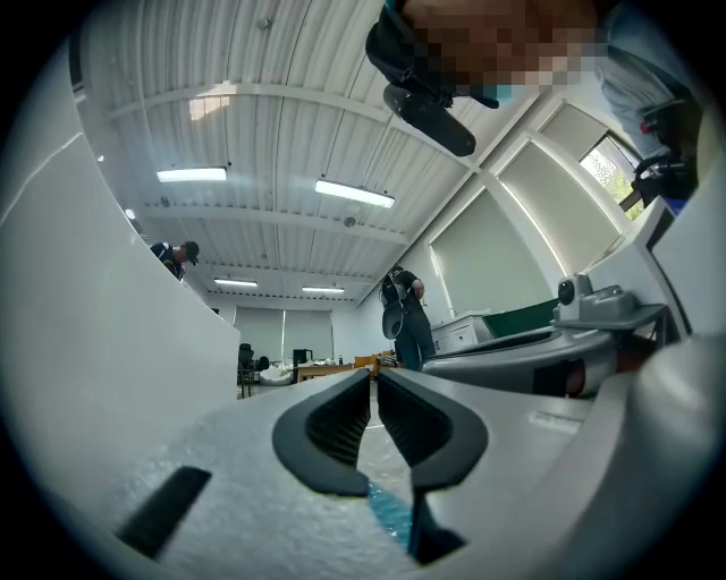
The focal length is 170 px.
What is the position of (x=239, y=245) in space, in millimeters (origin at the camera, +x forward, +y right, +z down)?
(3185, -2797, -996)

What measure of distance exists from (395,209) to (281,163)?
80.08 inches

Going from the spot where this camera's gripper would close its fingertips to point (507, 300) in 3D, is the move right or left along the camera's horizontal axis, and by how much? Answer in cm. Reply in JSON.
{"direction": "right", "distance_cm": 188.4}

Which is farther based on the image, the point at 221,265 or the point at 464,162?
the point at 221,265

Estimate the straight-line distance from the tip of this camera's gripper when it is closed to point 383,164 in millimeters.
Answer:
2885

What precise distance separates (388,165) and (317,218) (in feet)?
4.924

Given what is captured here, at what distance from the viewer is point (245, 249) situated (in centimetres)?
334.9

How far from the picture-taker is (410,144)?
6.444 ft

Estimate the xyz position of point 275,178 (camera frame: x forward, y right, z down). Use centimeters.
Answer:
(214.0, -140.5, -169.6)

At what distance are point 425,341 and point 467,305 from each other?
1180 millimetres

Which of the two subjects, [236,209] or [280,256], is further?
[280,256]

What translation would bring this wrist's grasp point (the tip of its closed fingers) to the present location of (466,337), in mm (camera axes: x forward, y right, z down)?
(1760, 1164, 500)

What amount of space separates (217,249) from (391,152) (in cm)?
405.3

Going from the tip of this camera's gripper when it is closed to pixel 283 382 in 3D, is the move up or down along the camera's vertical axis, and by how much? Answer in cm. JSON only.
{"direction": "down", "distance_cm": 234.5}

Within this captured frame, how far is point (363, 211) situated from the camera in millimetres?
2984

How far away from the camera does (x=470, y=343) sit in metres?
1.808

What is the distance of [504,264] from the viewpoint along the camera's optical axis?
6.673ft

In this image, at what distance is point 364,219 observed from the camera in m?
3.143

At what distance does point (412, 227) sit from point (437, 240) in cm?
61.0

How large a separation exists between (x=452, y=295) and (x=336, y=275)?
3.073 m

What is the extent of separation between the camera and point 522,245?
1771mm

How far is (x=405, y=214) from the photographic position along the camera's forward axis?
316.0 cm

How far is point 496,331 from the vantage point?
1447 millimetres

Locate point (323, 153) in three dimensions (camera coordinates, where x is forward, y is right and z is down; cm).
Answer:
(197.1, -61.7, -190.0)

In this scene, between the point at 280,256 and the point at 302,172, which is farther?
the point at 280,256
